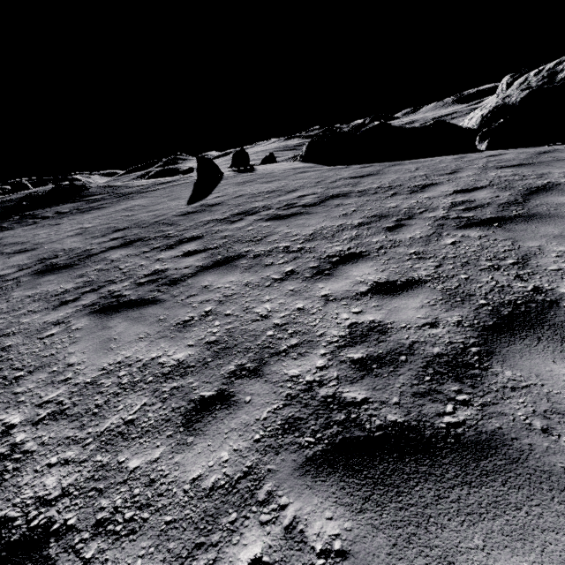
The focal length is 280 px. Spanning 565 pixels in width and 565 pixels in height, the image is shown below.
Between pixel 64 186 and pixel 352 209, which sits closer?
pixel 352 209

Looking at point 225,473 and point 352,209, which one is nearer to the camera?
point 225,473

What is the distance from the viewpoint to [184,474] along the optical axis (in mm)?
1858

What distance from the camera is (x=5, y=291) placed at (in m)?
6.14

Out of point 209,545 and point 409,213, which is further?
point 409,213

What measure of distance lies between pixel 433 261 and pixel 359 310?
136cm

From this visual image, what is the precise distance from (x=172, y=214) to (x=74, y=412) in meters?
8.25

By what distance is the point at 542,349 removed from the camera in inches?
84.7

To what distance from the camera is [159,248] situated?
21.8 feet

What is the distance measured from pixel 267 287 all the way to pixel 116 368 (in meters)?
1.99

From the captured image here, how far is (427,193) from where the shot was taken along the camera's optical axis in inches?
244

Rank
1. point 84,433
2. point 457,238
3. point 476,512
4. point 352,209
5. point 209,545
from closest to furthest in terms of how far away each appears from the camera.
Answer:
point 476,512, point 209,545, point 84,433, point 457,238, point 352,209

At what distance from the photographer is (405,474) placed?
1598mm

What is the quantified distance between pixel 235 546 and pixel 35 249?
11495 millimetres

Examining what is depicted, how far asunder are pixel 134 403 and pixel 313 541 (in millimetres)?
1845

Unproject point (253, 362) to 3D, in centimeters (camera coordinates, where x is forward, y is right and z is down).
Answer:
(265, -27, 75)

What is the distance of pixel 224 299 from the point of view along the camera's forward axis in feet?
12.6

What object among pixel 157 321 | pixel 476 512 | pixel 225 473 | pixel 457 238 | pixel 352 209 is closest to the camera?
pixel 476 512

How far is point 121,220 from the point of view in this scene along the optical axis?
10.8 m

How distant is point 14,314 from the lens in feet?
16.1

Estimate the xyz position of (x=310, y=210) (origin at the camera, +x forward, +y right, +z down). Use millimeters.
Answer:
(6914, 681, -1761)

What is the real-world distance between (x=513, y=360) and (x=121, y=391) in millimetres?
3329

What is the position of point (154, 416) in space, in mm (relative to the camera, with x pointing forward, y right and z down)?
(2334, -1054, 1105)
